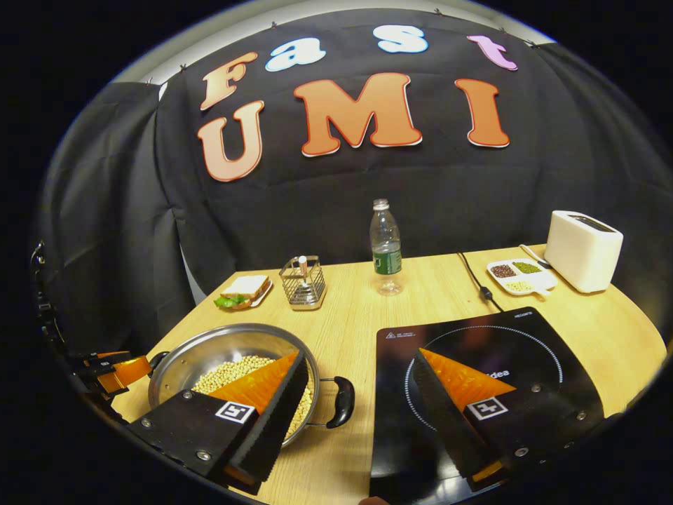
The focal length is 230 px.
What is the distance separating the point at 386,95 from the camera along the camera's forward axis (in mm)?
511

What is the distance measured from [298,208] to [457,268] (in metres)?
0.53

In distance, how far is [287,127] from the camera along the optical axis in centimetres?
60.6

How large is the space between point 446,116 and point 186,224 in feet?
3.45

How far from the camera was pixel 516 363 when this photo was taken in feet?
0.58

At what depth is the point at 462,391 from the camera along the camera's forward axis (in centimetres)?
7.8

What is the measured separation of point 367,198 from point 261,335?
0.53m

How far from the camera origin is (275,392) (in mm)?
92

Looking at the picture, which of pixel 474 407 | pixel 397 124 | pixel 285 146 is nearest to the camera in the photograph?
pixel 474 407

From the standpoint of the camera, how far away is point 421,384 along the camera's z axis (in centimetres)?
11.2

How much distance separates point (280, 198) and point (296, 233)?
0.498 ft

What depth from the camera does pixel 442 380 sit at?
0.09 meters

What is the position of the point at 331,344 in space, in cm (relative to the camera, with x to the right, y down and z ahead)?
(-1.2, 19.0, 37.7)

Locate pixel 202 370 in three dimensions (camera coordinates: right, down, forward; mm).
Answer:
(-249, 235, 294)

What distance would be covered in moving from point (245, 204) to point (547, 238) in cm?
115.7

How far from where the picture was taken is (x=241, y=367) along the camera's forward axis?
1.016ft

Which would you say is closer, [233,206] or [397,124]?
[397,124]

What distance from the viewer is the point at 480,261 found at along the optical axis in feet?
1.76

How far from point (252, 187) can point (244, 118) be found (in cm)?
30.1

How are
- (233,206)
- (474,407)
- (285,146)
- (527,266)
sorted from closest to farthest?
(474,407), (527,266), (285,146), (233,206)

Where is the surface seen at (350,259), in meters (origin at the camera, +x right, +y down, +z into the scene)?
(0.047, 0.026, 0.770)

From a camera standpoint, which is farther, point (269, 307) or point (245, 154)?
point (245, 154)

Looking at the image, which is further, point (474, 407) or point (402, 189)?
point (402, 189)
